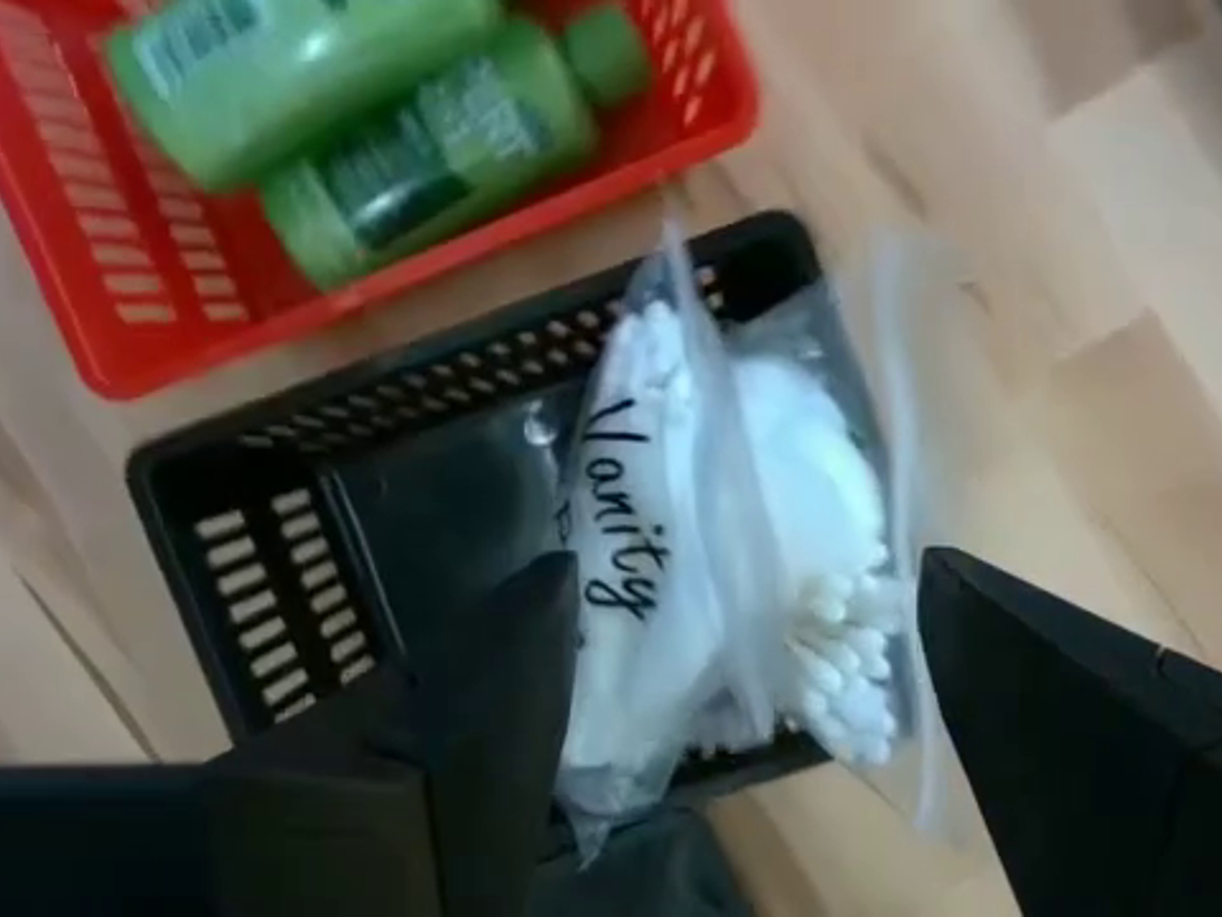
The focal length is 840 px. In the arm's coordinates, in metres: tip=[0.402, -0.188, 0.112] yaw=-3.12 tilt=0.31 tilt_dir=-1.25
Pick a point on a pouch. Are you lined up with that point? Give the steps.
Pouch: at (719, 551)
Spot straight below the gripper: (769, 542)
Offset right in the picture: about -0.008 m
Offset up in the picture: about 0.000 m
Picture right, in the arm's axes = (cos(yaw), sin(yaw)) = (cos(-3.12), sin(-3.12)) = (-1.000, -0.022)
Picture up, in the arm's axes = (-sin(yaw), cos(yaw)) = (0.022, -1.000)
Move = offset right * picture right + offset up * picture up = -0.008 * (-1.000, -0.022) + 0.000 * (0.022, -1.000) = (0.008, 0.000) m
New position = tip + move = (0.402, -0.188) + (0.008, 0.000) = (0.410, -0.188) m
Distance to move = sqrt(0.008^2 + 0.000^2) = 0.008 m
Lined up (within 0.02 m)? 0.008 < 0.02, so yes
